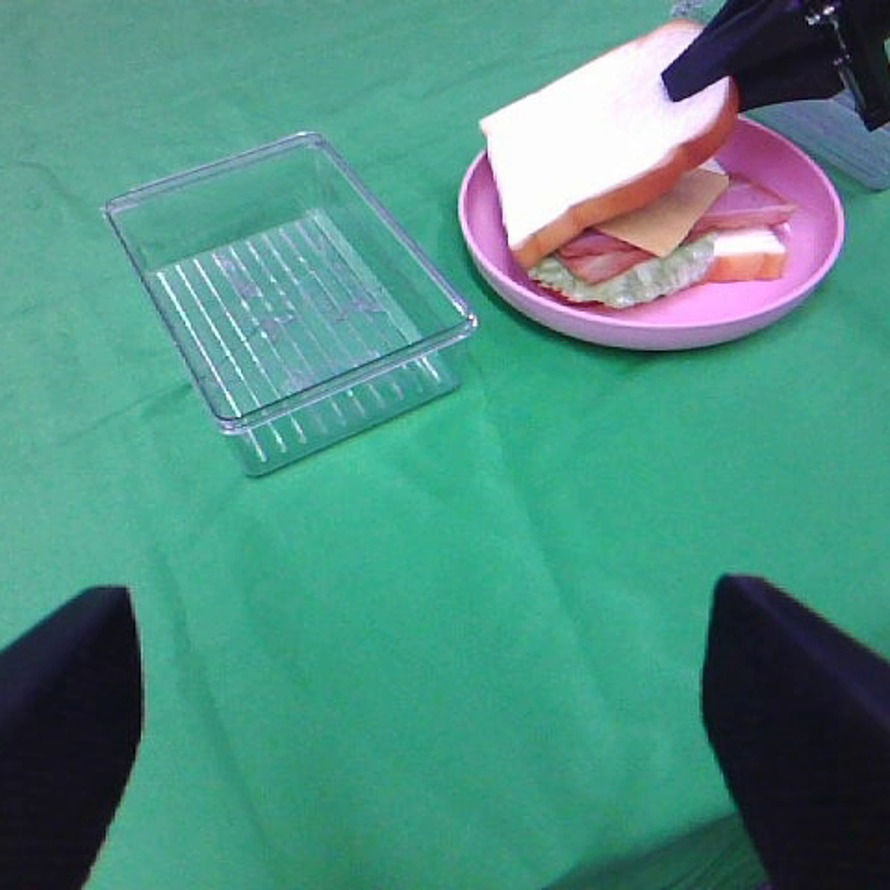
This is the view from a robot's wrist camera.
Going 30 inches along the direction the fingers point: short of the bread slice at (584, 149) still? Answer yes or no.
No
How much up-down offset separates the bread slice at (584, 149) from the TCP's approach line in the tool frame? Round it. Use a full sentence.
The up/down offset of the bread slice at (584, 149) from the tool axis, in the gripper's frame, is 1 inch up.
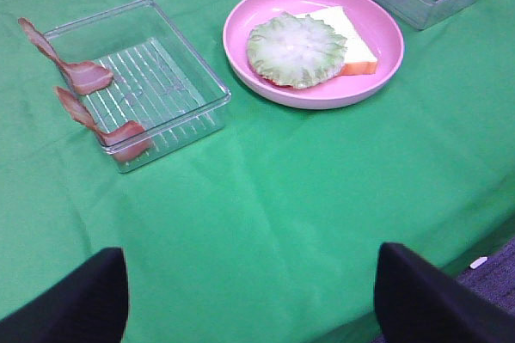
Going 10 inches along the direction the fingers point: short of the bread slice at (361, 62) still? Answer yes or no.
Yes
